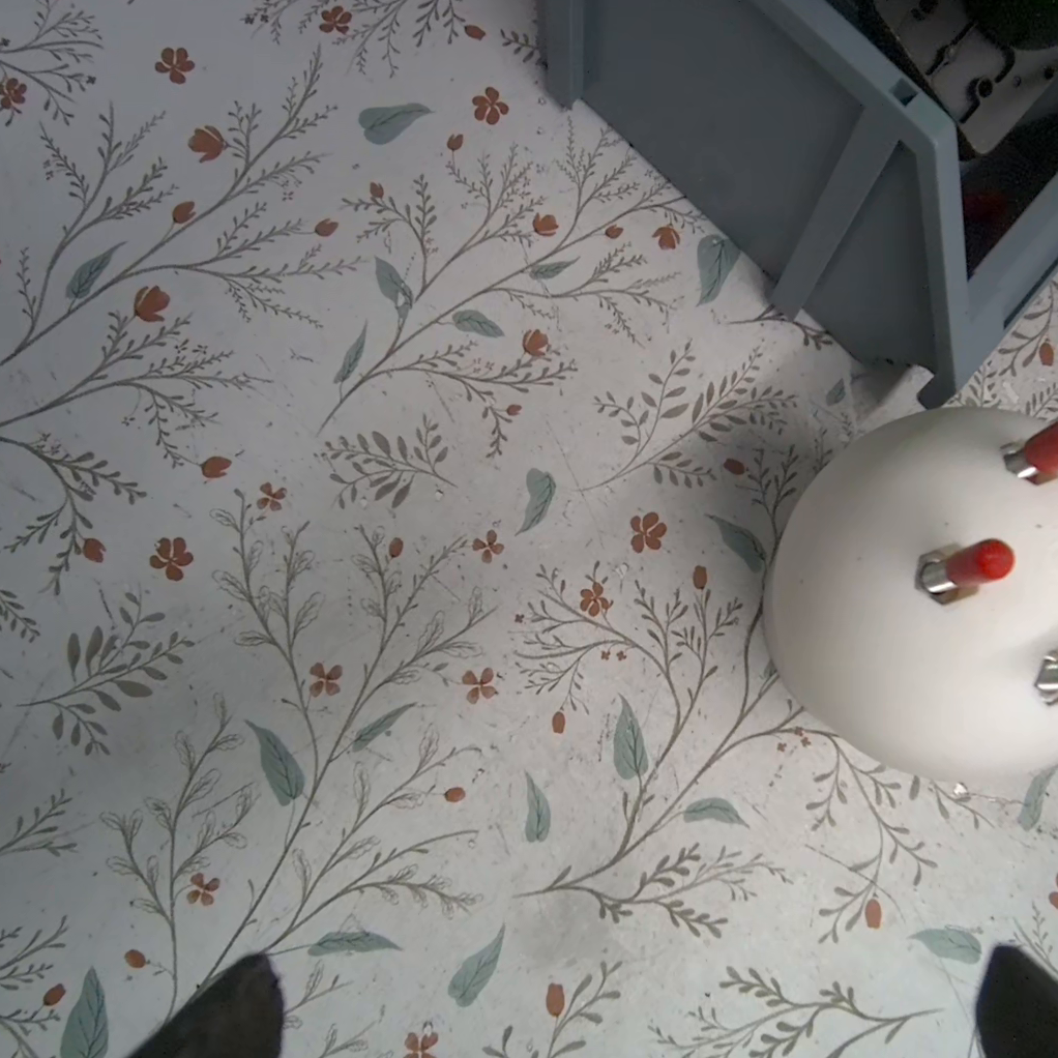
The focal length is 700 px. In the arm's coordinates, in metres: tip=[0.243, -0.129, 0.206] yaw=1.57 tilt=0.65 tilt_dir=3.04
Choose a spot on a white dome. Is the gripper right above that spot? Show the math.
White dome: pixel (964, 597)
Spot straight below the gripper: (582, 814)
Error right in the picture ≈ 0.100 m
Error up in the picture ≈ 0.065 m
Picture right, in the arm's axes = (cos(yaw), sin(yaw)) = (cos(1.57), sin(1.57)) = (0.001, 1.000)
Picture up, in the arm's axes = (-sin(yaw), cos(yaw)) = (-1.000, 0.001)
Move = error right × picture right + error up × picture up = 0.100 × (0.001, 1.000) + 0.065 × (-1.000, 0.001) = (-0.065, 0.100) m
Goal = tip + move = (0.243, -0.129) + (-0.065, 0.100) = (0.178, -0.029) m
Length of the move = √((-0.065)² + 0.100²) = 0.119 m
Lined up (within 0.02 m)? 0.119 ≥ 0.02, so no
